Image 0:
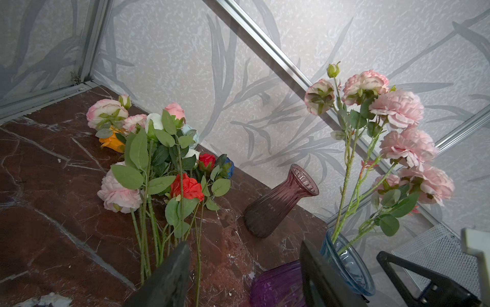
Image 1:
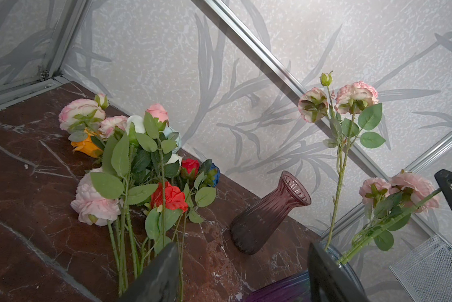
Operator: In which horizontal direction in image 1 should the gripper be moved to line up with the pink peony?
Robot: left
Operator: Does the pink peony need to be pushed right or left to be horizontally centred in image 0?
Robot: left
